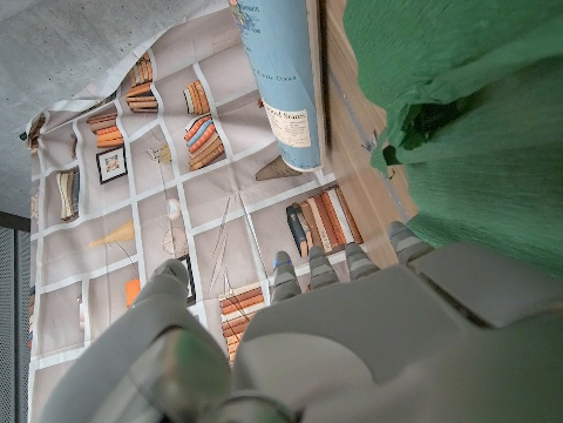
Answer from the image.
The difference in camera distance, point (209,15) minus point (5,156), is -0.212 metres.
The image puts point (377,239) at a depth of 0.458 metres.
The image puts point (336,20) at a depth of 0.298 metres.
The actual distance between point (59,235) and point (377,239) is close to 0.857 metres.
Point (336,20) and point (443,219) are 0.230 metres apart.
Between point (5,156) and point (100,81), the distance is 0.630 metres.
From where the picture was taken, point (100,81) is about 0.864 metres away.
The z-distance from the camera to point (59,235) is 0.744 metres.
